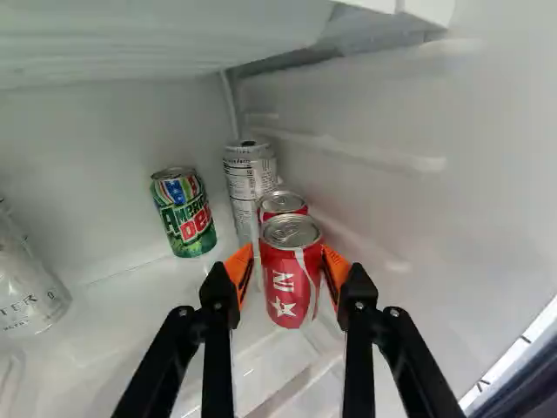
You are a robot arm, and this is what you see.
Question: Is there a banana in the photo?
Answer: No, there is no banana in view.

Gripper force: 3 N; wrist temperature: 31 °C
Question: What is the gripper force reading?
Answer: The gripper force reading is 3 N.

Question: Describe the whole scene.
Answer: The view looks into a white fridge-like interior with a clear shelf. A gripper with black arms and orange tips is around a red can, with another red can right behind it. A green can, a tall silvery can and a clear container on the left are also in view.

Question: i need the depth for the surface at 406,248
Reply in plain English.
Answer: The distance from the camera to the surface at 406,248 is 16.4 cm.

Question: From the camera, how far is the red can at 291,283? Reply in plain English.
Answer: The red can at 291,283 lies at roughly 17.0 cm from the camera.

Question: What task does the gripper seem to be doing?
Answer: It seems to be picking up or placing a drink can in a fridge.

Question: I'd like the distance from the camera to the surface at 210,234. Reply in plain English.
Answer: In this image, the depth of the surface at 210,234 is roughly 30.7 cm.

